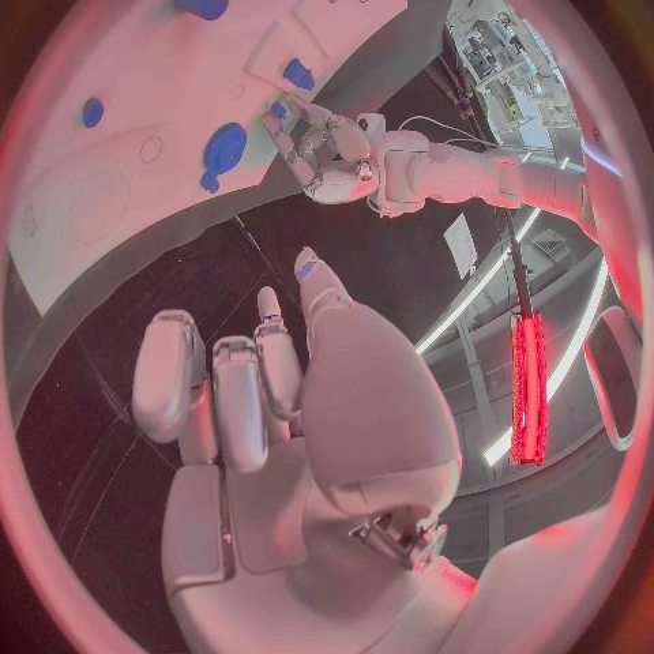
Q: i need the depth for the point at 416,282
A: 1.018 m
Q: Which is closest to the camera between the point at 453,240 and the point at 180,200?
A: The point at 180,200
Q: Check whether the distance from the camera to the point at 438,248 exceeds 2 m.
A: No
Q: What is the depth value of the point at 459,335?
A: 2.399 m
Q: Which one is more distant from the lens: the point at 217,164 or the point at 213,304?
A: The point at 213,304
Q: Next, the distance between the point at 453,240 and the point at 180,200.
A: 1.296 m
